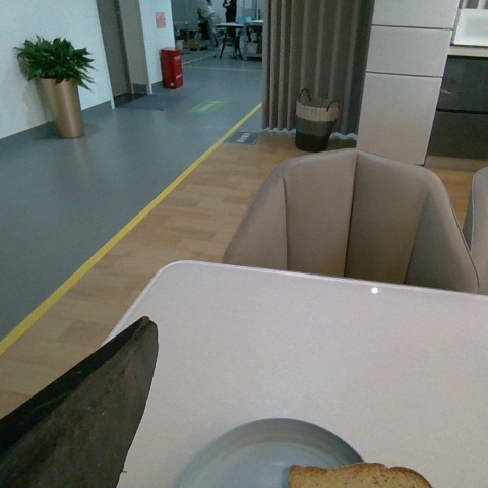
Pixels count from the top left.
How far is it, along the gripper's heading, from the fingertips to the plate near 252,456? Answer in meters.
Looks like 0.187 m.
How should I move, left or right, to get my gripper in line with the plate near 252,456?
The plate near 252,456? left.
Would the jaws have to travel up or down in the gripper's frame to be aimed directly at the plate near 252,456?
You'd move down.
